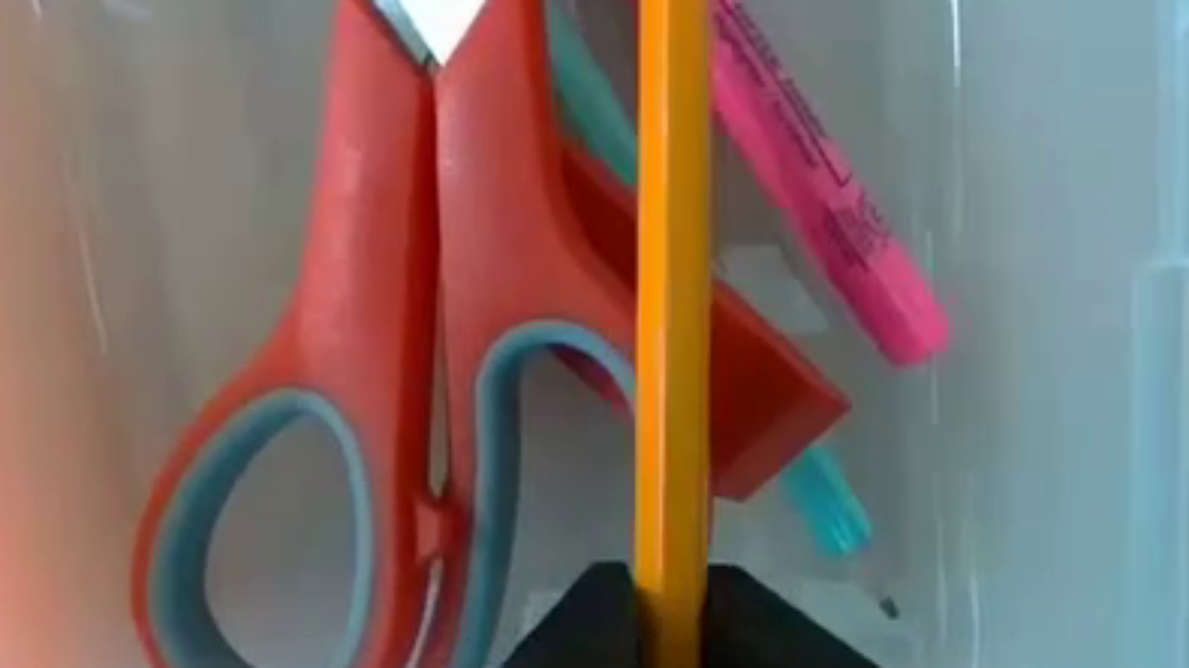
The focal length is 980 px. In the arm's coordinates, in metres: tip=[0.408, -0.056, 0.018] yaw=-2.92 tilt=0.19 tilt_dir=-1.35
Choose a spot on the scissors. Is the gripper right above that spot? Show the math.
Scissors: pixel (471, 221)
Going straight down, the gripper lands at: (666, 546)
Error right in the image ≈ -0.022 m
Error up in the image ≈ 0.043 m
Image right, in the arm's axes = (cos(yaw), sin(yaw)) = (cos(-2.92), sin(-2.92)) = (-0.976, -0.220)
Image up, in the arm's axes = (-sin(yaw), cos(yaw)) = (0.220, -0.976)
Move = error right × image right + error up × image up = -0.022 × (-0.976, -0.220) + 0.043 × (0.220, -0.976) = (0.031, -0.037) m
Target = tip + move = (0.408, -0.056) + (0.031, -0.037) = (0.439, -0.093) m
Length of the move = √(0.031² + (-0.037)²) = 0.048 m
Lined up (within 0.02 m)? 0.048 ≥ 0.02, so no
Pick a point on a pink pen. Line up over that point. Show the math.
Pink pen: pixel (799, 163)
Going straight down, the gripper lands at: (666, 546)
Error right in the image ≈ 0.014 m
Error up in the image ≈ 0.050 m
Image right, in the arm's axes = (cos(yaw), sin(yaw)) = (cos(-2.92), sin(-2.92)) = (-0.976, -0.220)
Image up, in the arm's axes = (-sin(yaw), cos(yaw)) = (0.220, -0.976)
Move = error right × image right + error up × image up = 0.014 × (-0.976, -0.220) + 0.050 × (0.220, -0.976) = (-0.003, -0.052) m
Target = tip + move = (0.408, -0.056) + (-0.003, -0.052) = (0.405, -0.108) m
Length of the move = √((-0.003)² + (-0.052)²) = 0.052 m
Already lined up (within 0.02 m)? 0.052 ≥ 0.02, so no
